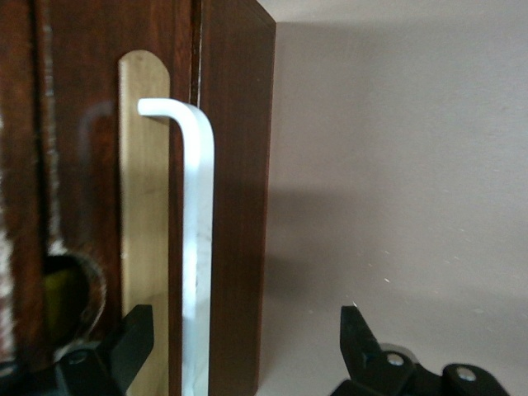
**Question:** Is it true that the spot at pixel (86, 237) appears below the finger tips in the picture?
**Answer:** no

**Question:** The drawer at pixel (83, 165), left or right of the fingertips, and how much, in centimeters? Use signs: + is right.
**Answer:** -5.9

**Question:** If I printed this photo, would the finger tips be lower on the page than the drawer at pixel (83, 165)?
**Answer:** yes

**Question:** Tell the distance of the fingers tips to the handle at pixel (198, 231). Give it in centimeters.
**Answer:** 6.0

